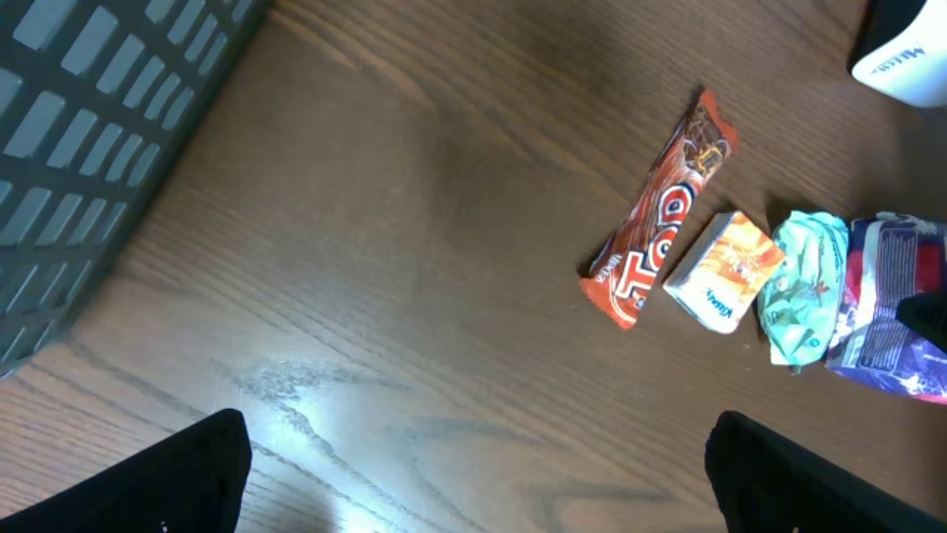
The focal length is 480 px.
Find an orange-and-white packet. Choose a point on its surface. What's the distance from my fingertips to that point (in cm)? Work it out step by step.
Where the fingertips would meet: pixel (472, 437), depth: about 9.5 cm
Orange-and-white packet: pixel (619, 280), depth: about 33.1 cm
Forward = object depth - fingertip depth = 33.1 - 9.5 = 23.6 cm
Right of the fingertips: about 9.8 cm
Down from the fingertips: about -2.5 cm
Total distance = sqrt(forward^2 + right^2 + down^2) = sqrt(23.6^2 + 9.8^2 + (-2.5)^2) = 25.7 cm
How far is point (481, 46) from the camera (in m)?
0.34
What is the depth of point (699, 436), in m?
0.36
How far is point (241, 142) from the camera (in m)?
0.32
